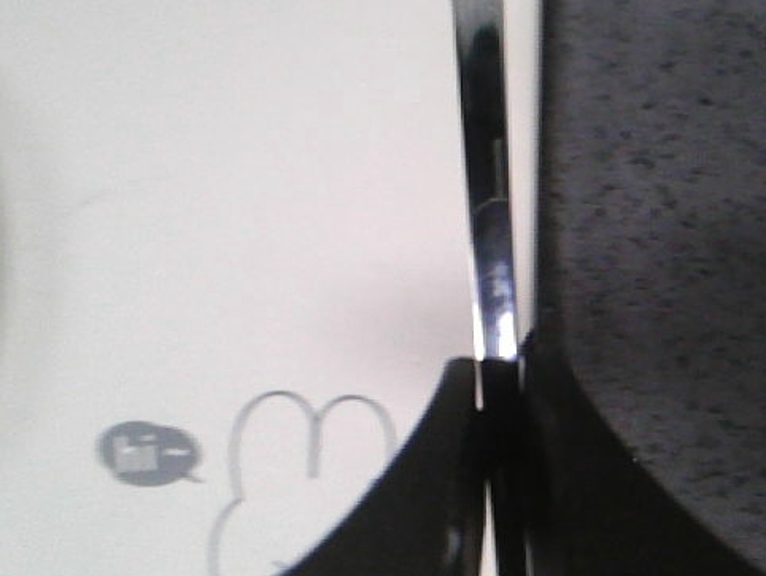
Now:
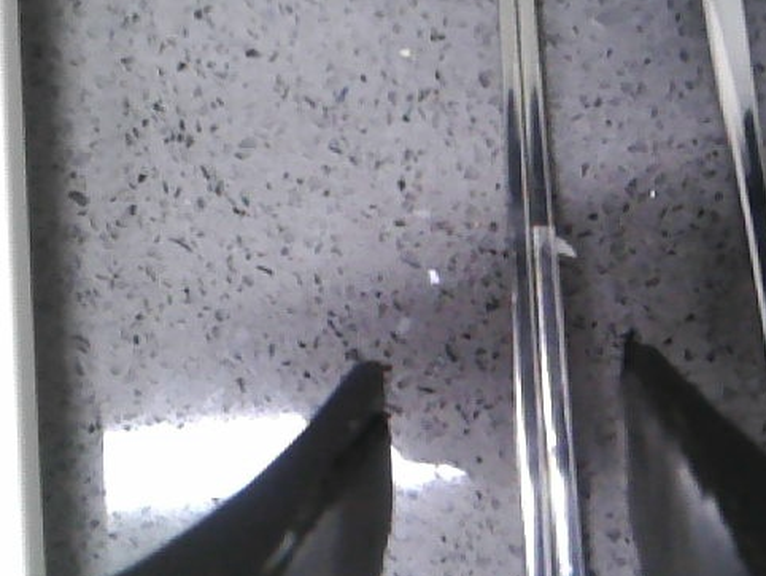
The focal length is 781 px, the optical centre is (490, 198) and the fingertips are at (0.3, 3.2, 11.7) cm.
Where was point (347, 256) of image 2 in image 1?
out of view
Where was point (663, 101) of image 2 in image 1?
out of view
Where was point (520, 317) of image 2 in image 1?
out of view
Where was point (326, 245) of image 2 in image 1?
[757, 261]
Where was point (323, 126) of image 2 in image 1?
[761, 165]
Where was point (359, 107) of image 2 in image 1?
out of view
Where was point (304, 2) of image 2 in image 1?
[751, 66]
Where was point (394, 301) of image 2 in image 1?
out of view
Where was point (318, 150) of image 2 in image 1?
[756, 183]
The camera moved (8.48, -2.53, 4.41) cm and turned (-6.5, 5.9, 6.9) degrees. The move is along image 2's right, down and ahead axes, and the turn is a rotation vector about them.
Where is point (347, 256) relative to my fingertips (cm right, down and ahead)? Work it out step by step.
Match in image 1: out of view, so can't triangulate
Estimated depth ≈ 17.1 cm
Right of the camera = (x − centre x) × depth ÷ focal length = (347 − 490) × 17.1 ÷ 781 = -3.1 cm
Down from the camera = (y − centre y) × depth ÷ focal length = (256 − 198) × 17.1 ÷ 781 = 1.3 cm
From the fingertips = (right, down, depth) − fingertips = (-3.1, 1.3, 17.1) − (0.3, 3.2, 11.7) = (-3.4, -1.9, 5.4) cm
If I closed now, would that point be between the fingertips? no
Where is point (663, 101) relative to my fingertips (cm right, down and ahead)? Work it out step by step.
Match in image 1: out of view, so can't triangulate
Estimated depth ≈ 17.0 cm
Right of the camera = (x − centre x) × depth ÷ focal length = (663 − 490) × 17.0 ÷ 781 = 3.8 cm
Down from the camera = (y − centre y) × depth ÷ focal length = (101 − 198) × 17.0 ÷ 781 = -2.1 cm
From the fingertips = (right, down, depth) − fingertips = (3.8, -2.1, 17.0) − (0.3, 3.2, 11.7) = (3.5, -5.3, 5.3) cm
If I closed now, would that point be between the fingertips? no
